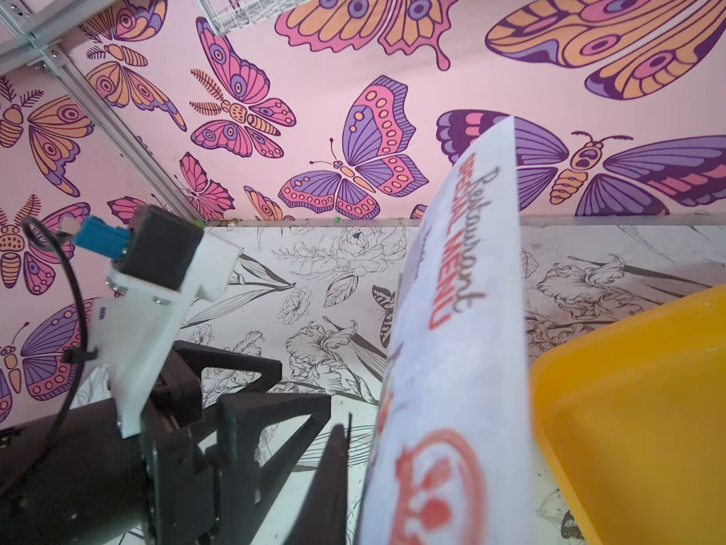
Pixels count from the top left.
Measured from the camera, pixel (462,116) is 39.9 centimetres away.
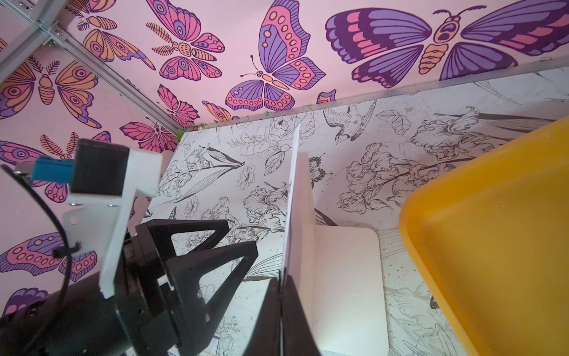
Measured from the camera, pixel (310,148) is 43.3 centimetres away.
